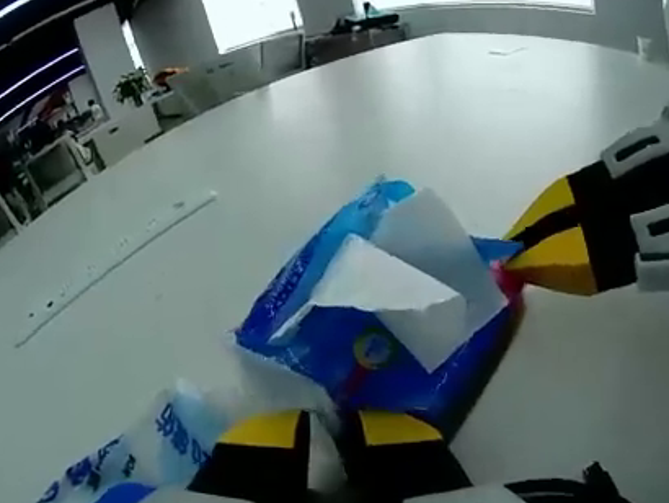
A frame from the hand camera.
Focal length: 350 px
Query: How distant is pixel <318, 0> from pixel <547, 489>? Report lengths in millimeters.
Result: About 3058 mm apart.
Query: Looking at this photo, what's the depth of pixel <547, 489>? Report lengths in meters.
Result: I'd estimate 0.085 m.
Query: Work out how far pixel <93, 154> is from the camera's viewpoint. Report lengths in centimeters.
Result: Approximately 229.2 cm.
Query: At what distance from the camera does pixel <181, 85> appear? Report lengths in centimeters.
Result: The camera is 130.7 cm from pixel <181, 85>.
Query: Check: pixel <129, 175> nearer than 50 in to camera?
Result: yes
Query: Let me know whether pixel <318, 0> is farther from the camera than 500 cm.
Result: no
